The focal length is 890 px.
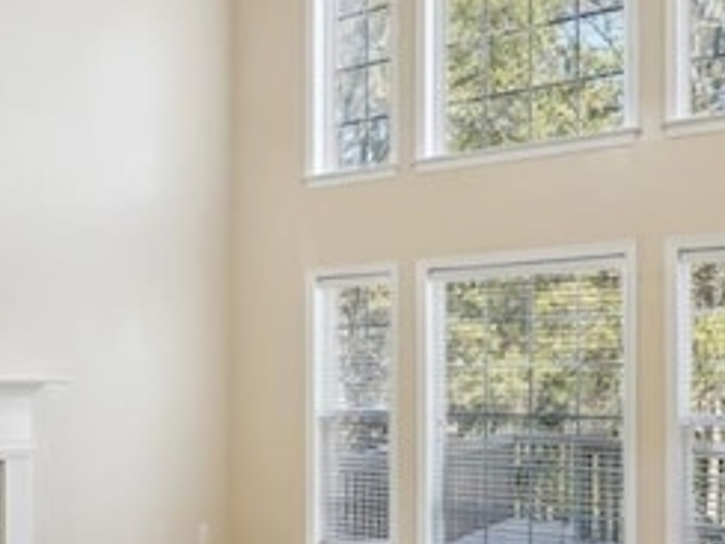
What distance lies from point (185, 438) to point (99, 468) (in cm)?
71

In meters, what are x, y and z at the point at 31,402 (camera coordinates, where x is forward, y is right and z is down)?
(4.55, -1.71, 0.69)

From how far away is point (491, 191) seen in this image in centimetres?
524

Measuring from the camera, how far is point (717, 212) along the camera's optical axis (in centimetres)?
458

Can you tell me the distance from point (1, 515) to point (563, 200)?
3385 millimetres

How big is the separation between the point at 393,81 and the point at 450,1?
1.93 ft

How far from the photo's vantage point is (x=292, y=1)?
6095 mm

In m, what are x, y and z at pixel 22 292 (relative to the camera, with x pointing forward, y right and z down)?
(4.62, -1.75, 0.12)

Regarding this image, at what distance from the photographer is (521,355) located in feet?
16.8

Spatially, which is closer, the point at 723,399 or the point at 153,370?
the point at 723,399

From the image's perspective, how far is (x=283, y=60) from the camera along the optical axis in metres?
6.08

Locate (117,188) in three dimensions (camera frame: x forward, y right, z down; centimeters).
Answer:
(526, -142, -46)

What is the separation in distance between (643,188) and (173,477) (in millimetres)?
3242

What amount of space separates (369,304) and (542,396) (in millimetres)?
1262

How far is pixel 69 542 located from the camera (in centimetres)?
474

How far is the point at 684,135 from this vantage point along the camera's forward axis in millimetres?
4703

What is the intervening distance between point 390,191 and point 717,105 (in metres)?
1.90

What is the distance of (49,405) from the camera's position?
15.5ft

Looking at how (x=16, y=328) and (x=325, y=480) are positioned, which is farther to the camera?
(x=325, y=480)

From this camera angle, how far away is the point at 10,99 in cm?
466
